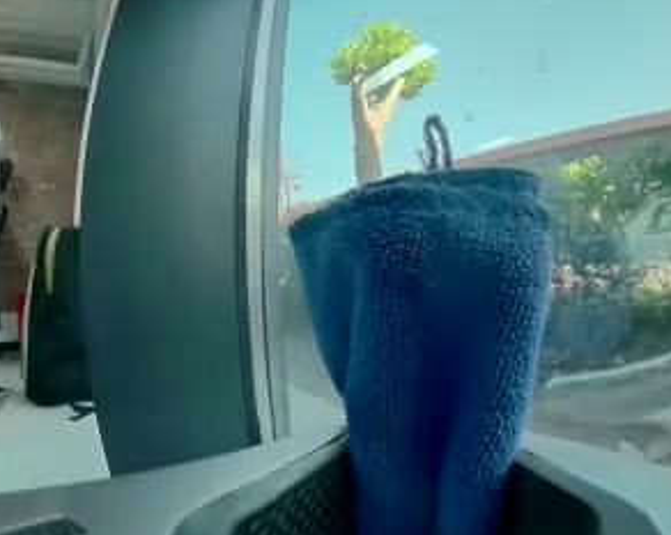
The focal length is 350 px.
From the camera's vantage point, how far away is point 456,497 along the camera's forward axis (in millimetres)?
70

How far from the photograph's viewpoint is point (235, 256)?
0.936ft

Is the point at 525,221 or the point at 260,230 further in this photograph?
the point at 260,230

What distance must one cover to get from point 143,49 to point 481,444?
1.088 ft

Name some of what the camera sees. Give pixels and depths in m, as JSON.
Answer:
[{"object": "folded blue terry cloth", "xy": [426, 368], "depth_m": 0.075}]

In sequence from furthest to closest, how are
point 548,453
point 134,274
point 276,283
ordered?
point 276,283
point 134,274
point 548,453

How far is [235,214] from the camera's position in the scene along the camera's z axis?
28.5 cm

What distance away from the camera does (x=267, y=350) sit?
293 mm

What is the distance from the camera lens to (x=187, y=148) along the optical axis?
26.5cm

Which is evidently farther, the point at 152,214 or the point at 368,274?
the point at 152,214

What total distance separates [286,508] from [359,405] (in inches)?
1.12

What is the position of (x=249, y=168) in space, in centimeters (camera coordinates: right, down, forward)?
(-7.3, -8.1, 28.7)

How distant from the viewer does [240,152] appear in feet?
0.937

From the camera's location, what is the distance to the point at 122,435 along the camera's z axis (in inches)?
9.53

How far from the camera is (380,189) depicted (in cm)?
8.4

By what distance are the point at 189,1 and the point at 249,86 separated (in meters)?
0.094

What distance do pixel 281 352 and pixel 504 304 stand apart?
0.823 feet

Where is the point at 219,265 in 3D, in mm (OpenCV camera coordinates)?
(-92, -2, 279)
